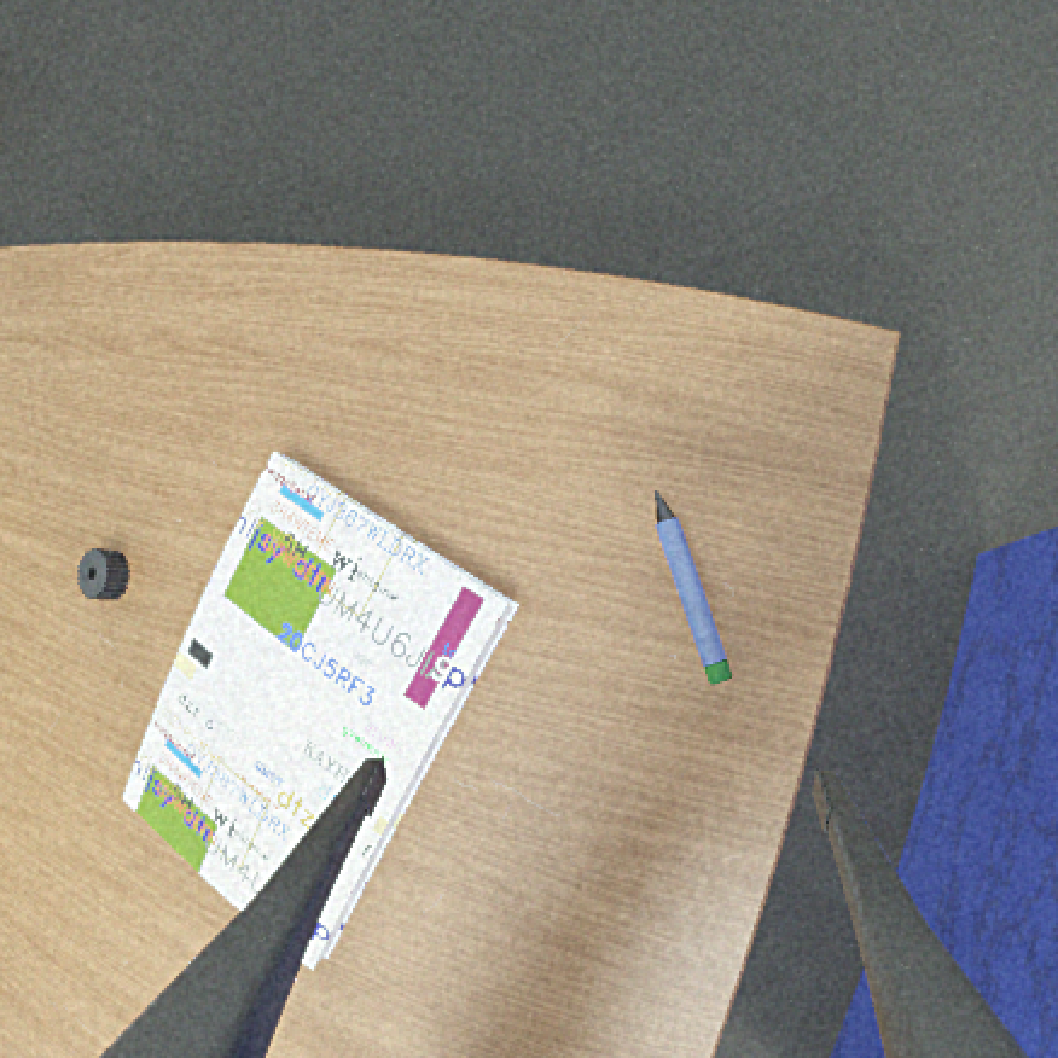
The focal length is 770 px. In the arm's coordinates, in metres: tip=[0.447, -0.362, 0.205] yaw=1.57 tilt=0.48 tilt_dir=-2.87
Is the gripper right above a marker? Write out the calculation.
Marker: at (692, 593)
Where the gripper would land: (680, 700)
Gap right in the image ~ 0.005 m
Gap up in the image ~ 0.051 m
Image right, in the arm's axes = (cos(yaw), sin(yaw)) = (cos(1.57), sin(1.57)) = (0.001, 1.000)
Image up, in the arm's axes = (-sin(yaw), cos(yaw)) = (-1.000, 0.001)
Move = gap right * image right + gap up * image up = 0.005 * (0.001, 1.000) + 0.051 * (-1.000, 0.001) = (-0.051, 0.005) m
Target = tip + move = (0.447, -0.362) + (-0.051, 0.005) = (0.396, -0.357) m
Distance to move = sqrt((-0.051)**2 + 0.005**2) = 0.051 m
Lined up (within 0.02 m)? 0.051 >= 0.02, so no
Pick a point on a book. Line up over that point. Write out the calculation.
Book: at (307, 687)
Where the gripper would land: (680, 700)
Gap right in the image ~ -0.192 m
Gap up in the image ~ -0.002 m
Image right, in the arm's axes = (cos(yaw), sin(yaw)) = (cos(1.57), sin(1.57)) = (0.001, 1.000)
Image up, in the arm's axes = (-sin(yaw), cos(yaw)) = (-1.000, 0.001)
Move = gap right * image right + gap up * image up = -0.192 * (0.001, 1.000) + (-0.002) * (-1.000, 0.001) = (0.002, -0.192) m
Target = tip + move = (0.447, -0.362) + (0.002, -0.192) = (0.449, -0.554) m
Distance to move = sqrt(0.002**2 + (-0.192)**2) = 0.192 m
Lined up already (within 0.02 m)? 0.192 >= 0.02, so no
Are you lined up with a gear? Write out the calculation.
Gear: at (102, 573)
Where the gripper would land: (680, 700)
Gap right in the image ~ -0.356 m
Gap up in the image ~ 0.056 m
Image right, in the arm's axes = (cos(yaw), sin(yaw)) = (cos(1.57), sin(1.57)) = (0.001, 1.000)
Image up, in the arm's axes = (-sin(yaw), cos(yaw)) = (-1.000, 0.001)
Move = gap right * image right + gap up * image up = -0.356 * (0.001, 1.000) + 0.056 * (-1.000, 0.001) = (-0.056, -0.356) m
Target = tip + move = (0.447, -0.362) + (-0.056, -0.356) = (0.391, -0.718) m
Distance to move = sqrt((-0.056)**2 + (-0.356)**2) = 0.360 m
Lined up (within 0.02 m)? 0.360 >= 0.02, so no
